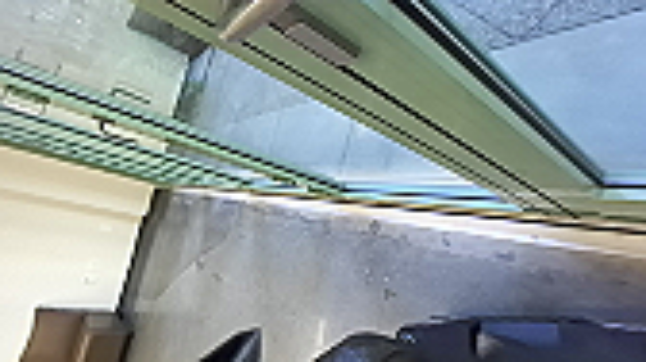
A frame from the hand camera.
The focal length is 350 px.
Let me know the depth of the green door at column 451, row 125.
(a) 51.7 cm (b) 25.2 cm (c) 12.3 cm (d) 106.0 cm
a

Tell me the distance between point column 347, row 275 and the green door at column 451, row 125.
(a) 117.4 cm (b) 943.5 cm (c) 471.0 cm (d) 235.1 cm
a

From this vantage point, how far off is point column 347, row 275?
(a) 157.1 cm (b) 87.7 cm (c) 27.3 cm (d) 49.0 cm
a

